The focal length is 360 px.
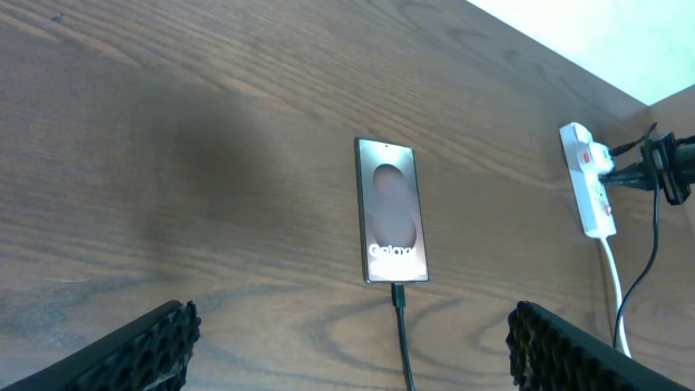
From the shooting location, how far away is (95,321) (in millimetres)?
252

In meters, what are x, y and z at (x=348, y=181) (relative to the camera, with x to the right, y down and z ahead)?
(0.001, -0.016, 0.391)

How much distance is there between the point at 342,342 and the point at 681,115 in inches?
40.35

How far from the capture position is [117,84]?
0.31 meters

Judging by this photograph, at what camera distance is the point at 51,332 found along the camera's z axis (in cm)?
24.0

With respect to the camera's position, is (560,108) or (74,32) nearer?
(74,32)

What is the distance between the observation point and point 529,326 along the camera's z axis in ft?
0.28

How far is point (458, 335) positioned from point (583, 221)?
347mm

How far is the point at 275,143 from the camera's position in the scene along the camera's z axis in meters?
0.36

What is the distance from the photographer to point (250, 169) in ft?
1.12

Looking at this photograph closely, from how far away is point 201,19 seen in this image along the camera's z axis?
14.55 inches

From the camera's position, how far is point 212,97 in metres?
0.35

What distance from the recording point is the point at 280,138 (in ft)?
1.21

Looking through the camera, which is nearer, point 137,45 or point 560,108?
point 137,45

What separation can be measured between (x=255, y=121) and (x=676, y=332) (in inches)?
30.73

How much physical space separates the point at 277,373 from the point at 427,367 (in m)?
0.16

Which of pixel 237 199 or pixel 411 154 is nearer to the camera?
pixel 237 199

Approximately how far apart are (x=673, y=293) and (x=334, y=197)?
70.7cm

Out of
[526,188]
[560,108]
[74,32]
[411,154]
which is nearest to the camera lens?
[74,32]

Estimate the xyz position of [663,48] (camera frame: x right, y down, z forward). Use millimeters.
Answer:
(661, -308, 737)

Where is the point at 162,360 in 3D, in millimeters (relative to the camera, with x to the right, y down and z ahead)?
(-42, 38, 83)

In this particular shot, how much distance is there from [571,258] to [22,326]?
2.070 feet

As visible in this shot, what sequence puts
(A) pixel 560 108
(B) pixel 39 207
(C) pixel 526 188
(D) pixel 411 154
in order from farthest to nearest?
(A) pixel 560 108, (C) pixel 526 188, (D) pixel 411 154, (B) pixel 39 207
